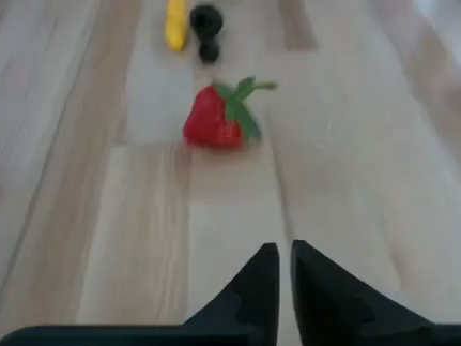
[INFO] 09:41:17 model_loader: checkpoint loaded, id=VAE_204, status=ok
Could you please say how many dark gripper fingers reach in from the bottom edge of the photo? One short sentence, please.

There are two dark gripper fingers.

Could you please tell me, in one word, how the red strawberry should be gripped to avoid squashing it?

Gently

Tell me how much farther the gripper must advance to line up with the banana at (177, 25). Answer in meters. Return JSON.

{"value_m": 0.180}

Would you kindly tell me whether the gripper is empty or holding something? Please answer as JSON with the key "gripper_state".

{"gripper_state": "empty"}

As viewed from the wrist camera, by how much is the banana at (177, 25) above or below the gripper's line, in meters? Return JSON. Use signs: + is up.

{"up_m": 0.086}

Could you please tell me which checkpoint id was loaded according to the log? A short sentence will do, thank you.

The loaded checkpoint id was VAE_204.

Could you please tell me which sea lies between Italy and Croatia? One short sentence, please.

The Adriatic Sea lies between Italy and Croatia.

